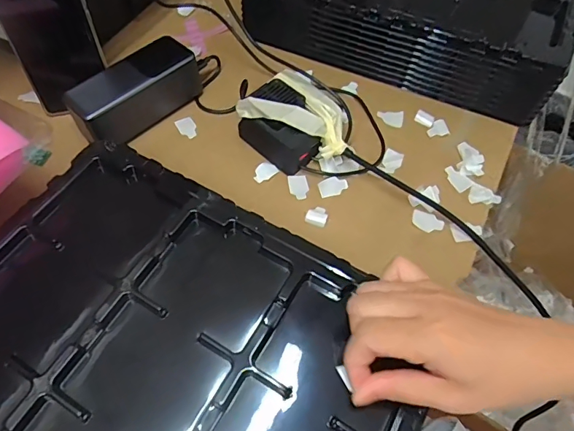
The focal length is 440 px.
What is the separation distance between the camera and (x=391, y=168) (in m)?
0.44

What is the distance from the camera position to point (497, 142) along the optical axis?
0.46 meters

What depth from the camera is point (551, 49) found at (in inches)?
16.56

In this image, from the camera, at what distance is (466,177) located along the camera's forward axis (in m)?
0.43

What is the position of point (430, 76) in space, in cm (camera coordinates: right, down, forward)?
(14.8, -14.3, 46.4)

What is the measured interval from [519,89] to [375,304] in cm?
28.2

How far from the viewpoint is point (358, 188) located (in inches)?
16.72

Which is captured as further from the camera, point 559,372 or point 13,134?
point 13,134

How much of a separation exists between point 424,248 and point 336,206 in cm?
8.6

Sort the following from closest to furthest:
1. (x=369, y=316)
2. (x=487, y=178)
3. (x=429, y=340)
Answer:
(x=429, y=340) → (x=369, y=316) → (x=487, y=178)

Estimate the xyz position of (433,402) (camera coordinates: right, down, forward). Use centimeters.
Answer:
(8.8, 11.2, 27.0)

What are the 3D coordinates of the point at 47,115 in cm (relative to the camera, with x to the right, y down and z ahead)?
(-25.1, -10.4, 44.7)

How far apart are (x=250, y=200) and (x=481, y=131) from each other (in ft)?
0.80

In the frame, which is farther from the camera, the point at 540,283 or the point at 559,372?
the point at 540,283

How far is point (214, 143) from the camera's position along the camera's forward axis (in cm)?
44.7

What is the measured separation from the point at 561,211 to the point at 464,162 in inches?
22.73

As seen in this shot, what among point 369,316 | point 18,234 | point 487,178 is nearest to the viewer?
point 369,316

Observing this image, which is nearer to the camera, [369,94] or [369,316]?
[369,316]

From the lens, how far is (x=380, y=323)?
10.74 inches

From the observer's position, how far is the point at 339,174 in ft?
1.41

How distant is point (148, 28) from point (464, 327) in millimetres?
488

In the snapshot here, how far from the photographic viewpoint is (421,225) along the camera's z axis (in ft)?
1.33

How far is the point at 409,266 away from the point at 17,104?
1.392ft
